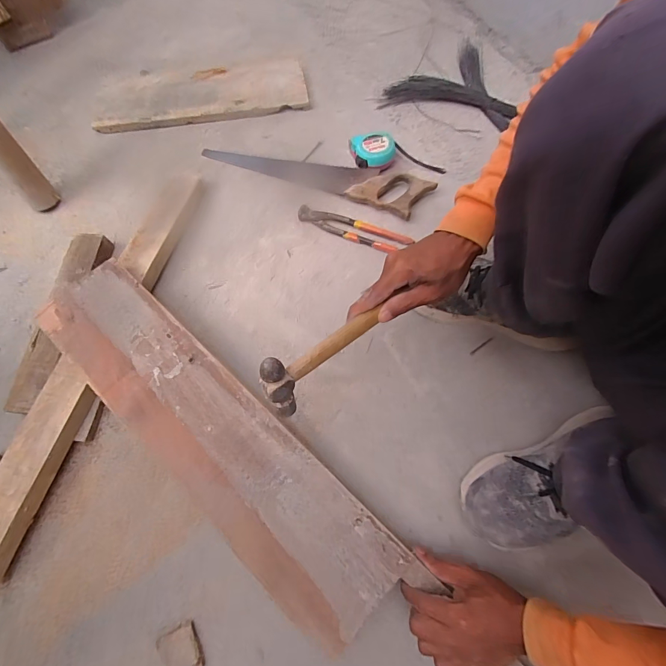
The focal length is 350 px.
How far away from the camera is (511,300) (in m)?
0.446

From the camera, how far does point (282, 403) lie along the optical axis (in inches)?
14.62

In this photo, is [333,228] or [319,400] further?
[333,228]

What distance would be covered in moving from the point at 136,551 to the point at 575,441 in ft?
1.881

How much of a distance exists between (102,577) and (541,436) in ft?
2.107

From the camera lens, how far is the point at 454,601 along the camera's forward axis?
0.403m

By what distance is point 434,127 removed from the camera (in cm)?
74.6

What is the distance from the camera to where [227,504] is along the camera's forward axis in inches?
17.41

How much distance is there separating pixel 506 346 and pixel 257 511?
0.457 m

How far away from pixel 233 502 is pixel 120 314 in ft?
1.029

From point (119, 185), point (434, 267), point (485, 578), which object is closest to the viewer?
point (434, 267)

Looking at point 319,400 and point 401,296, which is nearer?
point 401,296

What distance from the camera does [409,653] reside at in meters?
0.458

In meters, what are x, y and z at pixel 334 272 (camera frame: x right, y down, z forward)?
(0.001, -0.110, 0.633)

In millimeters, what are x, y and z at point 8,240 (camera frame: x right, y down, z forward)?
(-620, -176, 633)

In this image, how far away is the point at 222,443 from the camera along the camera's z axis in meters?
0.460

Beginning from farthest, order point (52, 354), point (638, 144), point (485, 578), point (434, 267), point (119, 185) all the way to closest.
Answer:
point (119, 185) → point (52, 354) → point (485, 578) → point (434, 267) → point (638, 144)

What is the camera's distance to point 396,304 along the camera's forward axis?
396 millimetres

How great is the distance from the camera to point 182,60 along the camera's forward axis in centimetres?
79.3

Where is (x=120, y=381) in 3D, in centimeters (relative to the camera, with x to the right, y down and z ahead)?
(-29.4, 6.6, 47.2)

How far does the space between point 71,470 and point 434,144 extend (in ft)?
2.840

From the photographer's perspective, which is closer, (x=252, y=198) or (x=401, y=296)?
(x=401, y=296)

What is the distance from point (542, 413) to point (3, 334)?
0.889 metres
